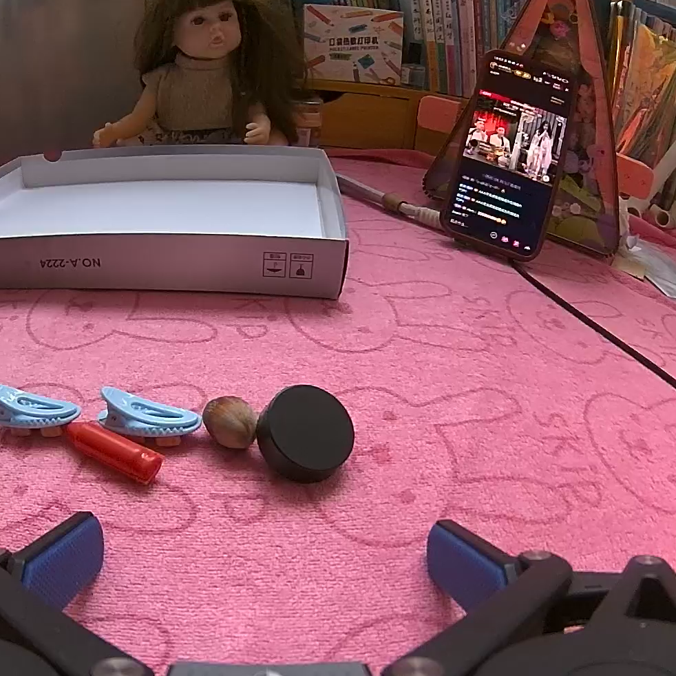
How far off is the nut from whoever took this picture?
18.2 centimetres.
Can you tell me which is farther away, the lone puck or the white box?
The white box.
Can you estimate how wide the nut actually is?
2.0 centimetres.
Can you measure the nut at (230, 423) to the white box at (137, 265)?
13.2 centimetres.
